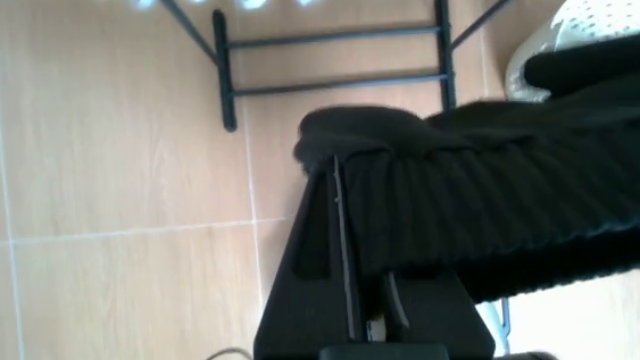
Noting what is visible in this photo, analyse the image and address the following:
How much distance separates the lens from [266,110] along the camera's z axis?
1.270 m

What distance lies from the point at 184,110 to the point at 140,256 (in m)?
0.508

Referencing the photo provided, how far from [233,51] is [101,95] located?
1.530 ft

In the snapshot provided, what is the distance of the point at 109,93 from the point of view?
125.3 centimetres

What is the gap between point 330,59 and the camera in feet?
4.195

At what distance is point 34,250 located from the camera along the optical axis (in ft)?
4.007

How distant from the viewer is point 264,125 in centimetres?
126.9

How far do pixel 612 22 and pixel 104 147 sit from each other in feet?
5.434

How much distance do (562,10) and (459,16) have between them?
1.221ft

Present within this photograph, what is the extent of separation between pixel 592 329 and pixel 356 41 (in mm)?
1314

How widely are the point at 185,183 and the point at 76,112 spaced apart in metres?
0.434

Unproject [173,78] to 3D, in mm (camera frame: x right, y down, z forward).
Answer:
(-496, -343, 1261)

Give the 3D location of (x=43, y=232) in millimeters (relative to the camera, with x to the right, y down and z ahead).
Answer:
(-912, 173, 1224)

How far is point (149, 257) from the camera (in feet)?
4.055

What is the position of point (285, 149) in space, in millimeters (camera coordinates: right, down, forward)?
(-116, -105, 1260)

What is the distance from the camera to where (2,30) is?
124.3 centimetres

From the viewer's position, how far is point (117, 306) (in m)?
1.224

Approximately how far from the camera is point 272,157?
4.159ft
